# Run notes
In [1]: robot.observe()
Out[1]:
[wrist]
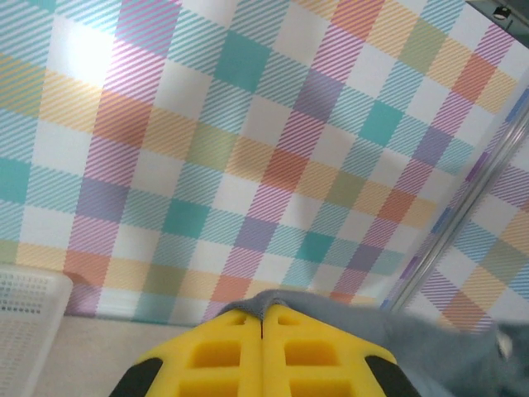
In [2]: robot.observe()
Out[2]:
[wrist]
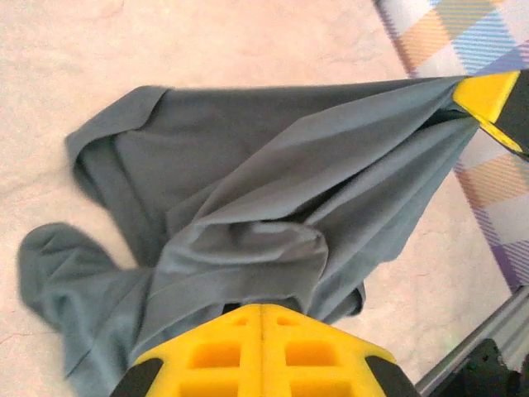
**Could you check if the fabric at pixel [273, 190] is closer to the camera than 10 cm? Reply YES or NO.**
NO

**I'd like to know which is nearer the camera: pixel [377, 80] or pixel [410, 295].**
pixel [410, 295]

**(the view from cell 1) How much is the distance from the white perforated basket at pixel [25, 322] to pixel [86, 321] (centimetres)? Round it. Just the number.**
12

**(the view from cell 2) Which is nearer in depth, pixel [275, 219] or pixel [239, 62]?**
pixel [275, 219]

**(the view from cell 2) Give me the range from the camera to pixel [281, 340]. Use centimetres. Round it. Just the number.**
7

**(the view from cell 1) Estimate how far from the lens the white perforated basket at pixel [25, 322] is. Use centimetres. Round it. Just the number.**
66

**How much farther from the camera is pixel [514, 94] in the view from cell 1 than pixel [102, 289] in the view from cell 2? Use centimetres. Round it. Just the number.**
54

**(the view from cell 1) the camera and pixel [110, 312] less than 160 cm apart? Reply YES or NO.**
YES

